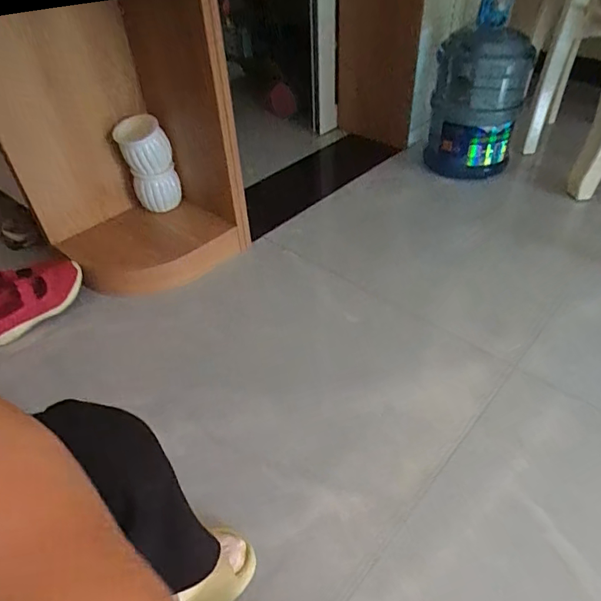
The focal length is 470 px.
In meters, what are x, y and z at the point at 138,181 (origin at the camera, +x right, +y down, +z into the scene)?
(-0.415, -0.303, 1.226)

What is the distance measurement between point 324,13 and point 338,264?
2.341 ft

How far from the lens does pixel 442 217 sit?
1.370m

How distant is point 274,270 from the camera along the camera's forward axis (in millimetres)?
1159

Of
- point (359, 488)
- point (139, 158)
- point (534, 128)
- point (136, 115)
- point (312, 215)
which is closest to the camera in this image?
point (359, 488)

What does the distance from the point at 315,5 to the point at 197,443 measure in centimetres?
112.4

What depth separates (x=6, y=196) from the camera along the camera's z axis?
128.0 cm

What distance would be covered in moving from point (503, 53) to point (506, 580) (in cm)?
119.7

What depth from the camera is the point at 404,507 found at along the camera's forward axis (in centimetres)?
71.1

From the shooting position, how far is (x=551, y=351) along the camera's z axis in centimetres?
92.5

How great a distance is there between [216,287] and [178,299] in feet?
0.300

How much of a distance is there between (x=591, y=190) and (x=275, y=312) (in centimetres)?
97.9

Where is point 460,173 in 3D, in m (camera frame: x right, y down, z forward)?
(0.492, -0.391, 1.438)

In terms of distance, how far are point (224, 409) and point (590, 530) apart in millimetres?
623

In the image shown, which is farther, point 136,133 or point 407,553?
point 136,133

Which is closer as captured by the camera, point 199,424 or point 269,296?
point 199,424

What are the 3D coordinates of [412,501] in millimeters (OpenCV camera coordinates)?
(174, 312, 716)

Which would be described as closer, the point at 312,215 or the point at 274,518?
the point at 274,518

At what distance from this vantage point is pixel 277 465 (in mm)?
764

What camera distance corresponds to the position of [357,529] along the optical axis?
69.4cm

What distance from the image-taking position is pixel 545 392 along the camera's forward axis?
85.4 cm

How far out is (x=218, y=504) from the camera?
70.4 cm

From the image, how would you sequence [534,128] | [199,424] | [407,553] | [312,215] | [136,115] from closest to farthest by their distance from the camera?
[407,553], [199,424], [136,115], [312,215], [534,128]
